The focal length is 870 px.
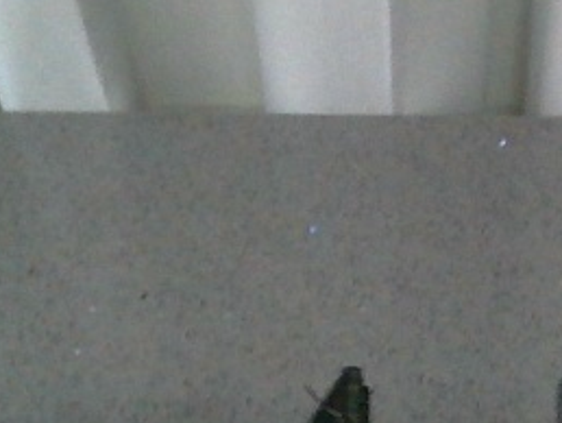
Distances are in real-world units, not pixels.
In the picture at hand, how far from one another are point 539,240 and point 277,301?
0.151 meters

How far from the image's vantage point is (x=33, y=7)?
577 millimetres

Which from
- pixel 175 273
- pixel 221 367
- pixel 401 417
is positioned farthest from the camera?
pixel 175 273

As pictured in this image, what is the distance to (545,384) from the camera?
392mm

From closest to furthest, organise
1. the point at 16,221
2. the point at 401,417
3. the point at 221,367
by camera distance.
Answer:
the point at 401,417
the point at 221,367
the point at 16,221

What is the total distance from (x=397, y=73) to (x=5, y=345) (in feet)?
0.950

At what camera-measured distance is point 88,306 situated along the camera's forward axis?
465 millimetres

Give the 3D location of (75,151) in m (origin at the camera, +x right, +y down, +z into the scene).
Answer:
(-0.133, -0.040, 0.590)

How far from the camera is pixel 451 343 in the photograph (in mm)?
419

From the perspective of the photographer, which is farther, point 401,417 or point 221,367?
point 221,367

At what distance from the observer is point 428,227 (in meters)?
0.494

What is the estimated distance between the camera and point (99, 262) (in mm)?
494

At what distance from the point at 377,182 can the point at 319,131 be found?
2.85 inches

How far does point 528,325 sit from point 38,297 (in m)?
0.255

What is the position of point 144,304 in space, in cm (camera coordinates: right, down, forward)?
(-6.9, 4.8, 46.2)

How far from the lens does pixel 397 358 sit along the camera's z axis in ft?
1.361

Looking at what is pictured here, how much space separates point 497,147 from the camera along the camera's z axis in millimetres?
556

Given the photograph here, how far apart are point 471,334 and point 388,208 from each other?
114 millimetres

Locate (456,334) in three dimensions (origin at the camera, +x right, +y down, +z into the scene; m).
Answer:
(0.087, 0.061, 0.423)

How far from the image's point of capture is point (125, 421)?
0.400 meters

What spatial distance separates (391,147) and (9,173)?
24.3 centimetres
